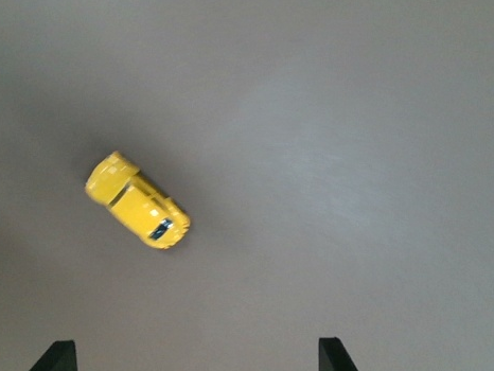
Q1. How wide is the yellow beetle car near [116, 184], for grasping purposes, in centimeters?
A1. Best guess: 4.2 centimeters.

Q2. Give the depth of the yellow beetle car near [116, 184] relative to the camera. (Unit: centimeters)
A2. Its depth is about 36.0 centimeters.

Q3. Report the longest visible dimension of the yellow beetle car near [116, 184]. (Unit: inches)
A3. Maybe 3.9 inches.

